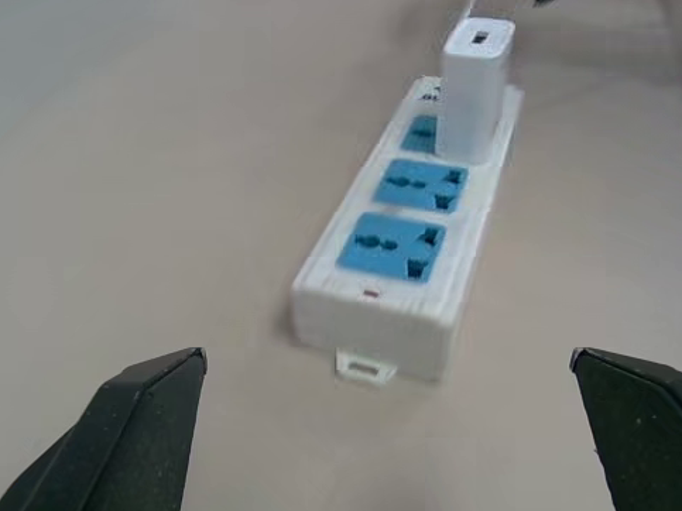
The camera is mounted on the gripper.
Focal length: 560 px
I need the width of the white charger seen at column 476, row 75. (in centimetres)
My estimate is 2.4cm.
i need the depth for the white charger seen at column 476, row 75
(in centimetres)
It's 20.5cm away.
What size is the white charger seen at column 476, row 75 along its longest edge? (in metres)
Approximately 0.054m.
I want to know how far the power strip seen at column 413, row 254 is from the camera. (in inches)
It's about 7.6in away.
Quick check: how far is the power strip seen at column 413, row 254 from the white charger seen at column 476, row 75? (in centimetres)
About 7.4cm apart.
